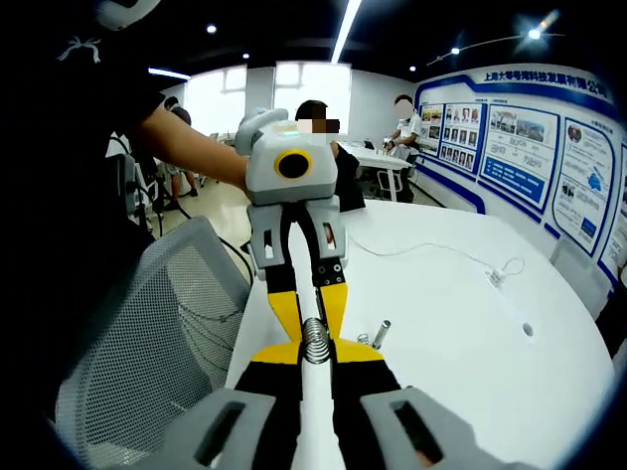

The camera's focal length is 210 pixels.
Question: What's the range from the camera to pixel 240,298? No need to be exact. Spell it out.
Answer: Thirty-six centimetres.

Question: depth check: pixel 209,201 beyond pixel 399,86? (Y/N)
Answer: N.

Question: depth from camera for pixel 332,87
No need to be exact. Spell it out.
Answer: Three hundred sixty-four centimetres.

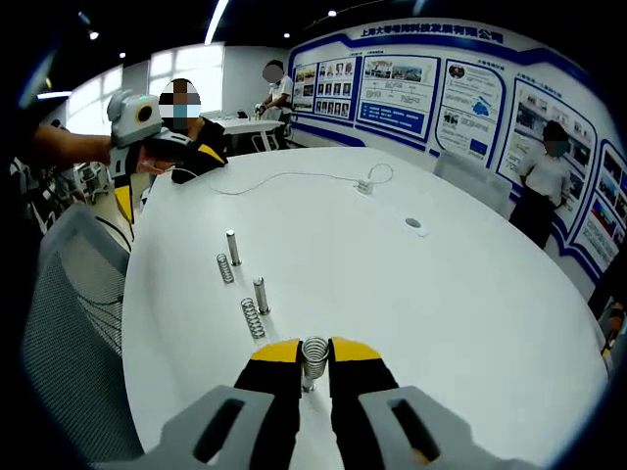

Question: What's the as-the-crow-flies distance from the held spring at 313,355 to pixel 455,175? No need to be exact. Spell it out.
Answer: One hundred five centimetres.

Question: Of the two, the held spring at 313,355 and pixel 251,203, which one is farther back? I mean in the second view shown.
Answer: Pixel 251,203.

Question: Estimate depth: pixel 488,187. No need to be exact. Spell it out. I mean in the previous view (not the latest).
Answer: One hundred ninety-three centimetres.

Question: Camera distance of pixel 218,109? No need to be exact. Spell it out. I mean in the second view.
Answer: Three hundred twenty-eight centimetres.

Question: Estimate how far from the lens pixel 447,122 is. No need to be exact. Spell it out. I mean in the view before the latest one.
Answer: Two hundred sixty-two centimetres.

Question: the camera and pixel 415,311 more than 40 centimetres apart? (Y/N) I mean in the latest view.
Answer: N.

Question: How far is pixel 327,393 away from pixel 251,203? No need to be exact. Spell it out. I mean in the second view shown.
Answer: Forty-one centimetres.

